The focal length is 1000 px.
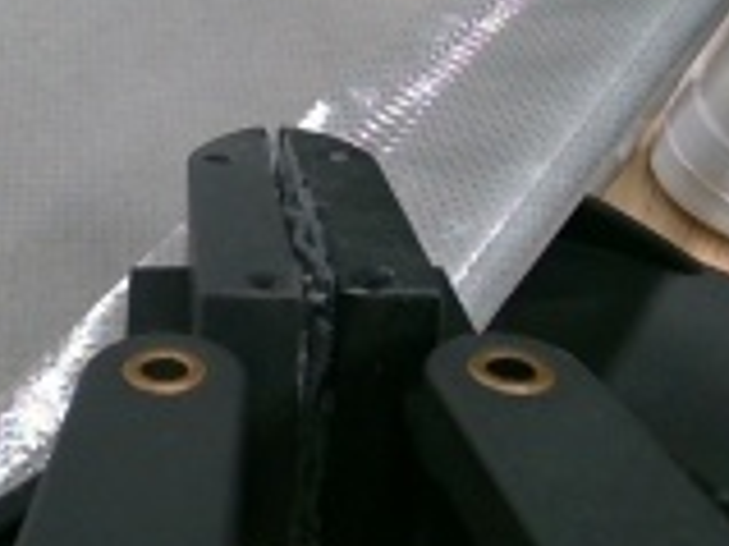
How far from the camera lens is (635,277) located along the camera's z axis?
336 millimetres

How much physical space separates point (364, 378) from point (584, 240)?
10.50 inches

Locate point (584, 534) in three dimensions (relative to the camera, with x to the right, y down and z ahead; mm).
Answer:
(12, 15, 61)

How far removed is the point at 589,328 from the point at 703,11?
17.4 centimetres

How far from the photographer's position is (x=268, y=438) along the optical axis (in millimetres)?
81

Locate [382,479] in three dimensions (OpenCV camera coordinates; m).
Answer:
(0.001, 0.017, 0.086)

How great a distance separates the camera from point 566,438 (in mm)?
69

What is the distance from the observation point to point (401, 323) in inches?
3.20

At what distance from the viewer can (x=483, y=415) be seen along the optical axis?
7.1cm

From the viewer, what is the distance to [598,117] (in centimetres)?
12.8

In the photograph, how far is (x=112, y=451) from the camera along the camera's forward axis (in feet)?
0.209

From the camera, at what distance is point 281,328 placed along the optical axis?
7.9cm

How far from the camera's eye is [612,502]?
0.208ft

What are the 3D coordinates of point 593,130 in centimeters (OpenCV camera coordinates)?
(2.7, -1.7, 12.5)
